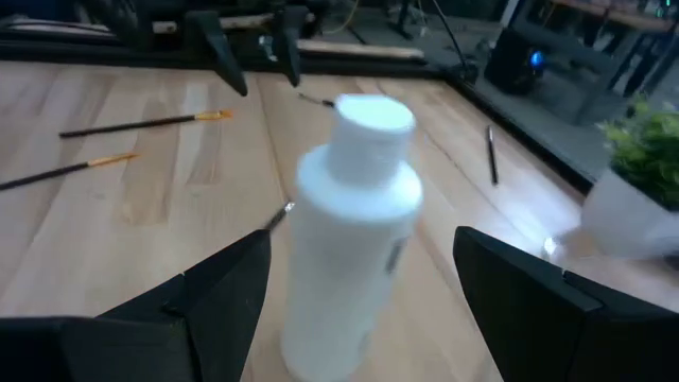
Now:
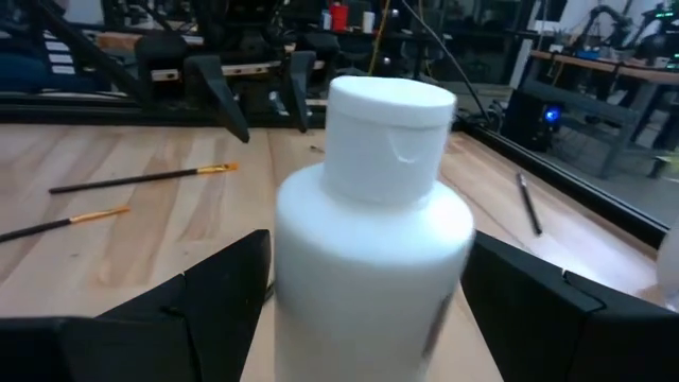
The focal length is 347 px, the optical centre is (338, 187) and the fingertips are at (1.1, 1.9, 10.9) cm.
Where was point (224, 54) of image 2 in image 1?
[221, 8]
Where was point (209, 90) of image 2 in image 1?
[208, 45]
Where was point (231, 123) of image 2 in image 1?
[229, 77]
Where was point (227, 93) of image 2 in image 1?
[226, 49]
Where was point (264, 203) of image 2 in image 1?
[260, 151]
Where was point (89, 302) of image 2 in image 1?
[119, 241]
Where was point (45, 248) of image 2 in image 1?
[70, 190]
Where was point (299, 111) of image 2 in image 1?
[292, 68]
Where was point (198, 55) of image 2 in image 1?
[198, 10]
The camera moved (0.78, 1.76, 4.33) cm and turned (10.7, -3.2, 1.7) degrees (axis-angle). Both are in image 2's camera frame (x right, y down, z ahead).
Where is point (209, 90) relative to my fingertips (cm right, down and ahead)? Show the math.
In image 1: (208, 45)
Lens distortion: small
With the camera's turn undone = (208, 45) rotated by (-10.7, 3.2, -1.7) degrees = (233, 121)
Shift in y = 121 - 90 = 31 px
Pixels from centre = 121 - 187 = -66 px
Depth = (focal length × move down - pixels from centre × move ahead) / shift = (347 × 1.76 - (-66) × 4.33) / 31 = (610.72 - (-285.78)) / 31 = 896.5 / 31 = 28.9 cm
Right of the camera = (x - centre x) × depth / focal length = (209 - 338) × 28.9 / 347 = -10.7 cm
Down from the camera = (y - centre y) × depth / focal length = (90 - 187) × 28.9 / 347 = -8.1 cm
Offset = (right, down, depth) - fingertips = (-10.7, -8.1, 28.9) - (1.1, 1.9, 10.9) = (-11.8, -10.0, 18.0) cm
Between the fingers? no
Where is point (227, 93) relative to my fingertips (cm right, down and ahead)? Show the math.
In image 1: (226, 49)
Lens distortion: small
With the camera's turn undone = (226, 49) rotated by (-10.7, 3.2, -1.7) degrees = (249, 124)
Shift in y = 124 - 93 = 31 px
Pixels from centre = 124 - 187 = -63 px
Depth = (focal length × move down - pixels from centre × move ahead) / shift = (347 × 1.76 - (-63) × 4.33) / 31 = (610.72 - (-272.79)) / 31 = 883.51 / 31 = 28.5 cm
Right of the camera = (x - centre x) × depth / focal length = (227 - 338) × 28.5 / 347 = -9.1 cm
Down from the camera = (y - centre y) × depth / focal length = (93 - 187) × 28.5 / 347 = -7.7 cm
Offset = (right, down, depth) - fingertips = (-9.1, -7.7, 28.5) - (1.1, 1.9, 10.9) = (-10.2, -9.6, 17.6) cm
Between the fingers? no
